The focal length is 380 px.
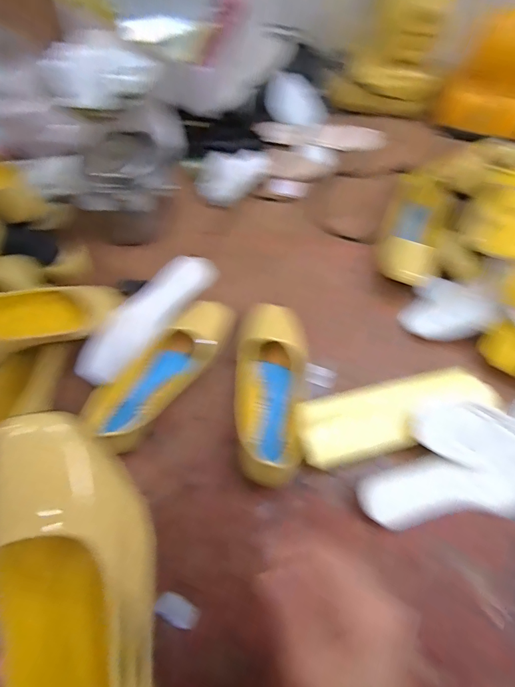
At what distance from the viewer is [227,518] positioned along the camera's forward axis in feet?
1.487

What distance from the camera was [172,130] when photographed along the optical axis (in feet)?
1.972

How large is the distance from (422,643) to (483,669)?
0.184 feet

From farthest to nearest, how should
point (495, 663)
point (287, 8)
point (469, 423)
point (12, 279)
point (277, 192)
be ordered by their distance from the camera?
point (287, 8)
point (277, 192)
point (12, 279)
point (469, 423)
point (495, 663)

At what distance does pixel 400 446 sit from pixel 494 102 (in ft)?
2.406

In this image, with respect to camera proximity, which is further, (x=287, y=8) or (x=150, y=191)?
(x=287, y=8)

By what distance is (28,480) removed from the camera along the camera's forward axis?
23.7 centimetres

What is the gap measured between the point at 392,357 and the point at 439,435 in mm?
129

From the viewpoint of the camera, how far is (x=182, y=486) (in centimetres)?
47.1

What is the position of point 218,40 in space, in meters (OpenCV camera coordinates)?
(-0.067, -0.517, 0.653)

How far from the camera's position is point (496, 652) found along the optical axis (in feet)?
1.277

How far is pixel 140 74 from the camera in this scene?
0.482 metres

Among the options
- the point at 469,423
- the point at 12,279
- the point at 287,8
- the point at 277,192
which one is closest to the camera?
the point at 469,423

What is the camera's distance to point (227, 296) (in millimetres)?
565

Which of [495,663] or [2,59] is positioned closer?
[495,663]

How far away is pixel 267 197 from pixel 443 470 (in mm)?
532

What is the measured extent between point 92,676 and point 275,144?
2.690 feet

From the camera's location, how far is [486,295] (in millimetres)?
547

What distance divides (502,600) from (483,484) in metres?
0.119

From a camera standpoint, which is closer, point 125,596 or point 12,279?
point 125,596

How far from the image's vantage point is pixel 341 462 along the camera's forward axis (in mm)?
456

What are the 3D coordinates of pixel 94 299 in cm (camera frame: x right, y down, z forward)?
(-22.6, -6.1, 52.8)

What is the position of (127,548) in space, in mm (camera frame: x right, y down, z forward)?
(-93, 146, 272)
